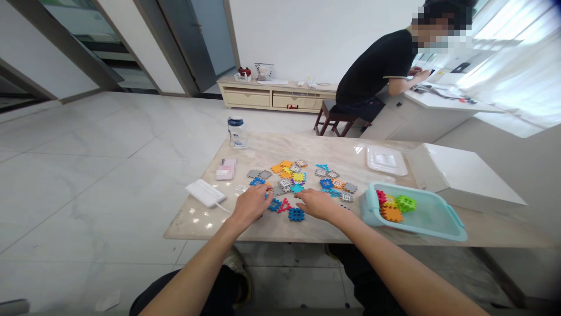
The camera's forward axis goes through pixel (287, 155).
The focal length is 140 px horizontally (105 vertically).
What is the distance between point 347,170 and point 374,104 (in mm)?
843

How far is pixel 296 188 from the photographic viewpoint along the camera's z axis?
57.3 cm

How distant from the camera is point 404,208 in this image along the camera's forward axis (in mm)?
496

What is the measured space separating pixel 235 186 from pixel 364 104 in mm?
1190

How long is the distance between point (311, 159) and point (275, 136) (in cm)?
30.5

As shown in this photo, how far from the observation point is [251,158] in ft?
2.242

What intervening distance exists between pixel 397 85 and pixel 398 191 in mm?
854

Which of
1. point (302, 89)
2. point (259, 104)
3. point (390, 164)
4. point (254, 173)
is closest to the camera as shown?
point (254, 173)

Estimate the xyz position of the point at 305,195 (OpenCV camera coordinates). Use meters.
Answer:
(0.051, 0.150, 0.395)

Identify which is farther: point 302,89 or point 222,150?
point 302,89

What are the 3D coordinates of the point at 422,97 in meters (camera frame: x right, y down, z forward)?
(0.854, -0.485, 0.877)

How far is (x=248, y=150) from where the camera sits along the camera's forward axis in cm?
73.9

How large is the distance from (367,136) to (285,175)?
41.09 inches

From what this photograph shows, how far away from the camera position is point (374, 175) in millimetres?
668

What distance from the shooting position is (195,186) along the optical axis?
0.520 meters

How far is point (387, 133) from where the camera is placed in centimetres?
105.6

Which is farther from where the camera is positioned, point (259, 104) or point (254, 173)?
point (259, 104)

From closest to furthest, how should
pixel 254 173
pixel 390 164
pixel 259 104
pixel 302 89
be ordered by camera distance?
pixel 254 173 < pixel 390 164 < pixel 302 89 < pixel 259 104

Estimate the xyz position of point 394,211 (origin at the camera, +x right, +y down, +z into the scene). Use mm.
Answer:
(369, 254, 479)

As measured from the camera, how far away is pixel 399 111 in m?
0.959

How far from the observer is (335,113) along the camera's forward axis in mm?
1367

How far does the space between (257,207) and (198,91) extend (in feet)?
8.830
